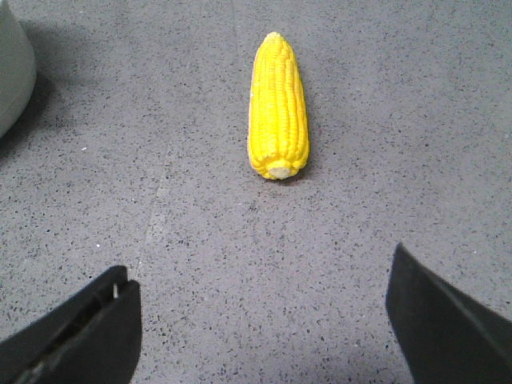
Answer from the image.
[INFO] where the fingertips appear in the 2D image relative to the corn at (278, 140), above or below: below
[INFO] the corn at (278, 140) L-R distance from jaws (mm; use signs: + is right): +15
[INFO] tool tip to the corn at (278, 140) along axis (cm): 20.6
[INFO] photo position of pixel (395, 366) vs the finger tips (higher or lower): lower
